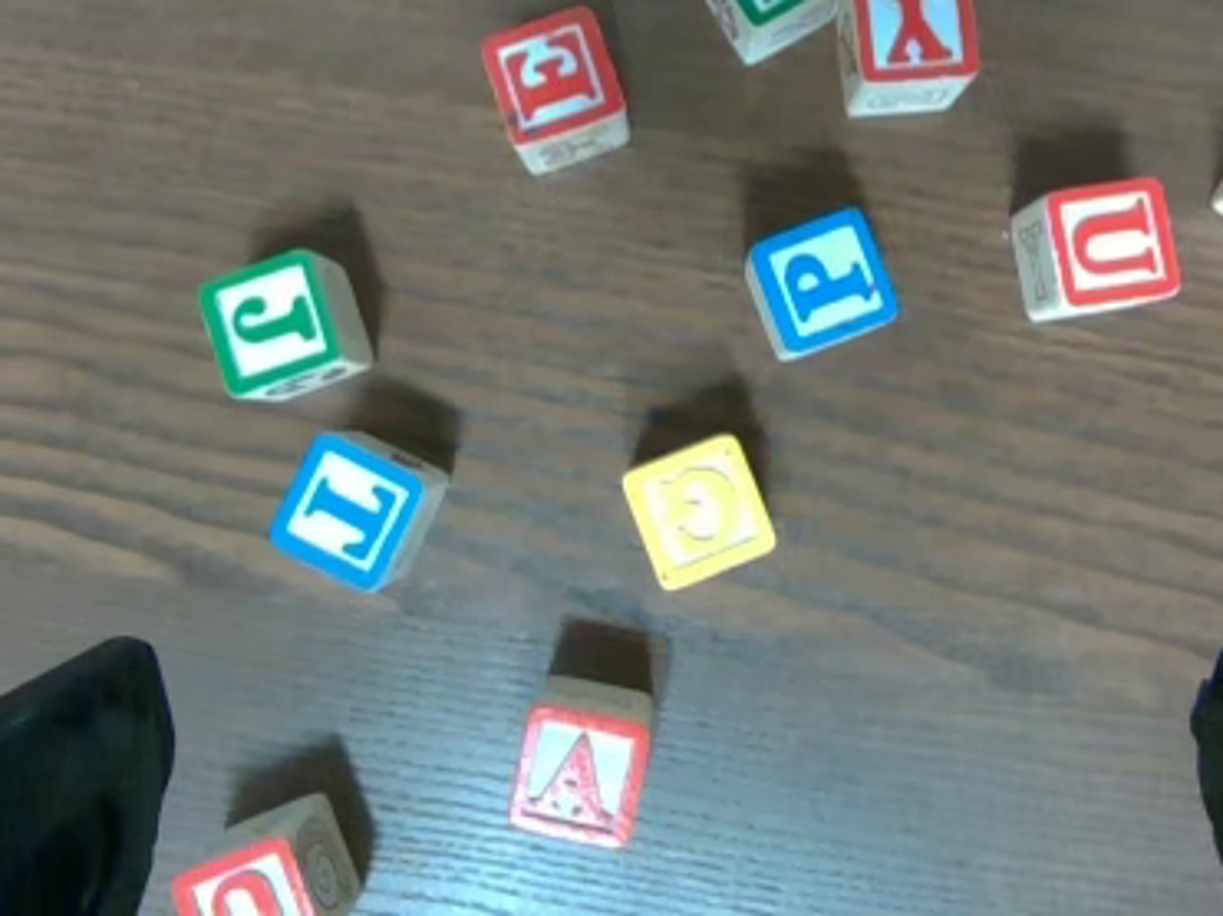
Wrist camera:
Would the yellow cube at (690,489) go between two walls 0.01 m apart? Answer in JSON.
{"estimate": false}

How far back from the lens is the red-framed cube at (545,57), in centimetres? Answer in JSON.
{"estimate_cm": 27.1}

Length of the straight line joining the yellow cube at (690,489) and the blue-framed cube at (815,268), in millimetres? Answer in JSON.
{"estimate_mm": 62}

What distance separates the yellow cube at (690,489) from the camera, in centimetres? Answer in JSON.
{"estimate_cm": 26.1}

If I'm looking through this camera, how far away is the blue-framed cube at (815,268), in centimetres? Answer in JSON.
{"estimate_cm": 26.6}

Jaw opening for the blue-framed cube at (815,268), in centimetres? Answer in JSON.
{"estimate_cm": 3.3}

